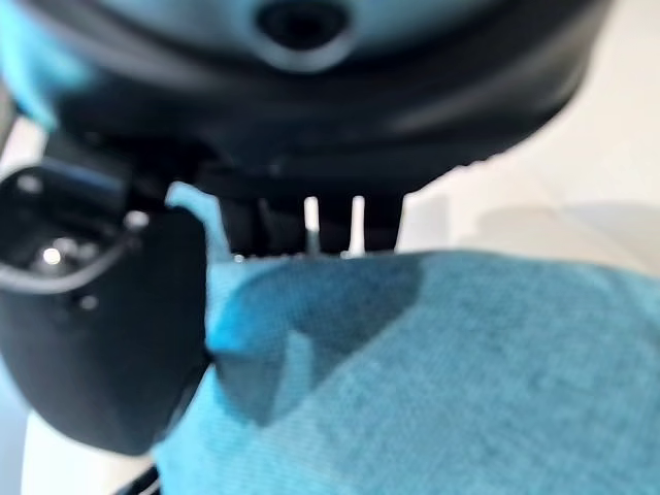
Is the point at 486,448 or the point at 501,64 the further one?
the point at 486,448

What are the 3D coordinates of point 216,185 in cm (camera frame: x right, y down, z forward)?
(-2.7, -1.7, 7.3)

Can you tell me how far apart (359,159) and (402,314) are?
0.052 meters

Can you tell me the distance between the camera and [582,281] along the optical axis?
95 millimetres

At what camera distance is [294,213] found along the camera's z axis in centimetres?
10.7

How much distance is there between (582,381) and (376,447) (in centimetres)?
5.7

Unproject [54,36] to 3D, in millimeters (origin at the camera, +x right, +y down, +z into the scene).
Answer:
(-36, -29, 40)

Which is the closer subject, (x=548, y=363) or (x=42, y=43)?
(x=42, y=43)

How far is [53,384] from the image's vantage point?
0.062m

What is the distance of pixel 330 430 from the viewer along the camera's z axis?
0.087 meters

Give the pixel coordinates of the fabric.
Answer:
(442,360)

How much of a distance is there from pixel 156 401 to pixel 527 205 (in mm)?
273

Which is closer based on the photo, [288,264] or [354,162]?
[354,162]

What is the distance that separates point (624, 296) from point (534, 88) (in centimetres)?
7.8

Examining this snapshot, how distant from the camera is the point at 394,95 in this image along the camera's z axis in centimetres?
4.8

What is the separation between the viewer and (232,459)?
0.298ft

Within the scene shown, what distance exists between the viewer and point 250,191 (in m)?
0.076

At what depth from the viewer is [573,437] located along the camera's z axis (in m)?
0.076
